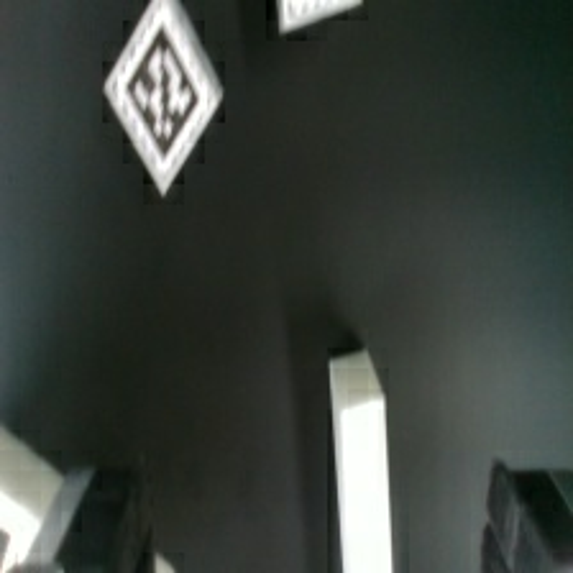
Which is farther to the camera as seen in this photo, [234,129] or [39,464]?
[234,129]

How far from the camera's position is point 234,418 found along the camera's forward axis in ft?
0.70

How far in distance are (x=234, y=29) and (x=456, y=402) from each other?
6.32 inches

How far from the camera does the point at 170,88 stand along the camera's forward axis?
0.15 m

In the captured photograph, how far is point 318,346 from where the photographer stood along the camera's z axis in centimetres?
21.0

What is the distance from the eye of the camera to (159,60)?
0.15 metres

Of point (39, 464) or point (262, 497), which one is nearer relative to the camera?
point (39, 464)

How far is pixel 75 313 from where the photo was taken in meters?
0.20

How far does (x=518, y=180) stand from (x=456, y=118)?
1.53 inches

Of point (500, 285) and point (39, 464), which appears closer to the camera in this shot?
point (39, 464)

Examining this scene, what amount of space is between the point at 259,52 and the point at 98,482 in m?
0.14

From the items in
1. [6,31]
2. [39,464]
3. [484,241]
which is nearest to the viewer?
[39,464]

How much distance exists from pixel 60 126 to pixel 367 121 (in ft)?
0.46

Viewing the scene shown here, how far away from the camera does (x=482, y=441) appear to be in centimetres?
23.0

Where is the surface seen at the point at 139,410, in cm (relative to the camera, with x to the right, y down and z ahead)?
(-7.7, 3.7, 20.6)

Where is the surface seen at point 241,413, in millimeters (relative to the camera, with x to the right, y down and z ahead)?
(-26, 39, 212)

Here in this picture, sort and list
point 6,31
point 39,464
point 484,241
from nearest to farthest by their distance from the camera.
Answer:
1. point 39,464
2. point 6,31
3. point 484,241

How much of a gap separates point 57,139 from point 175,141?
6.5cm

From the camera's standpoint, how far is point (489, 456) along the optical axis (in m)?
0.23

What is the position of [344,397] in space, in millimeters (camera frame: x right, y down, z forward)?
(25, 31, 189)

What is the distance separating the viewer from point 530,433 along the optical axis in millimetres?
232

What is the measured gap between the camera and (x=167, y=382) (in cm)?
20.5
